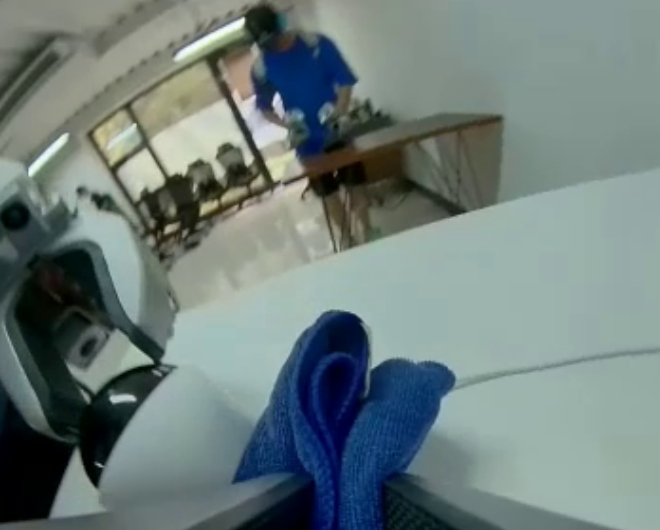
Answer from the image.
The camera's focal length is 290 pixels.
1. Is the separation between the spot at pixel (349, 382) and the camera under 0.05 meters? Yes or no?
No
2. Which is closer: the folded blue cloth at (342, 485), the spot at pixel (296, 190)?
The folded blue cloth at (342, 485)
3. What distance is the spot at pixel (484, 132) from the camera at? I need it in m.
~1.225 meters
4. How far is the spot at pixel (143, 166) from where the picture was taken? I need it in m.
~4.121 meters
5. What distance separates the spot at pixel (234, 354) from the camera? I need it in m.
~0.264 meters
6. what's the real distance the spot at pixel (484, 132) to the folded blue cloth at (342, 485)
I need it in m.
~1.520 meters
